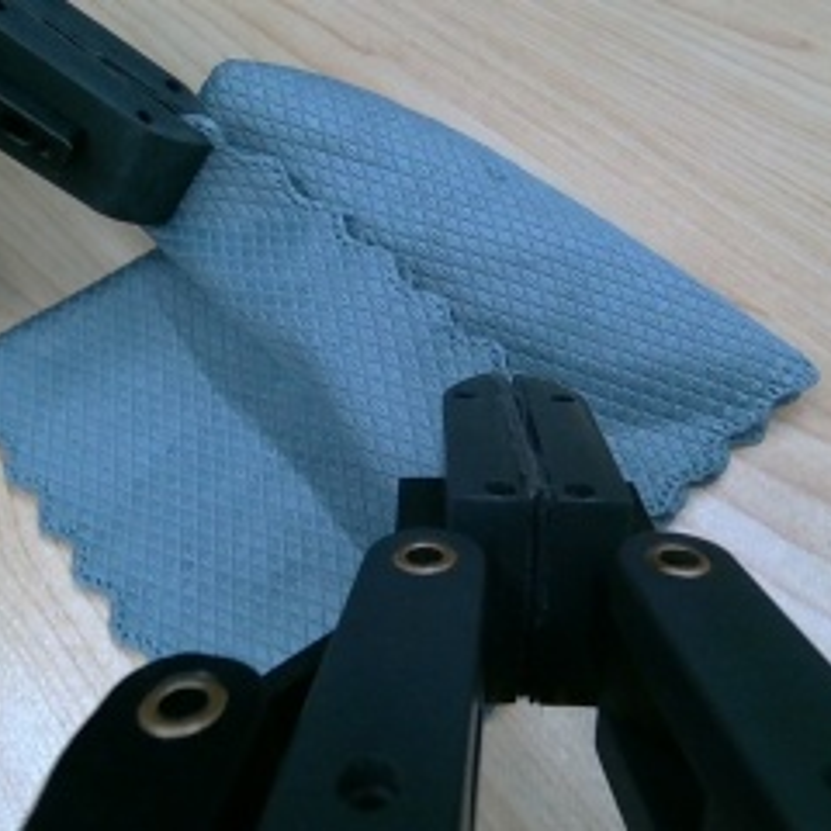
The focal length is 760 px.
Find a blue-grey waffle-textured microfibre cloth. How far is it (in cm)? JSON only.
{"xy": [206, 406], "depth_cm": 15.4}
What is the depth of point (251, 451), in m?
0.143
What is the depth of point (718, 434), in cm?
13.6
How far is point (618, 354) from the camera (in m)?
0.130
